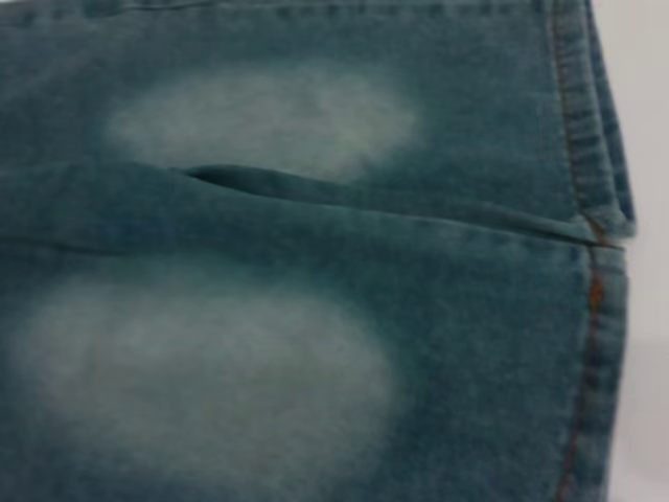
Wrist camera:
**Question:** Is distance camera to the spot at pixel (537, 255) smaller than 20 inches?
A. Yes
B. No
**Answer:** A. Yes

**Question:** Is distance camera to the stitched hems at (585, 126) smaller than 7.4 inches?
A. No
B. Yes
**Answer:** A. No

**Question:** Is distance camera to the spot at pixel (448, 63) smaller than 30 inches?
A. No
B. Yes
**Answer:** B. Yes

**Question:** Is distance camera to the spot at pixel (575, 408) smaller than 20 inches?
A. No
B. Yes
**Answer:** B. Yes

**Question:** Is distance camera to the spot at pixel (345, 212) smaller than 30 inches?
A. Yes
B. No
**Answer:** A. Yes

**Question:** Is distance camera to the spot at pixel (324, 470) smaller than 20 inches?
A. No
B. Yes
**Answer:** B. Yes

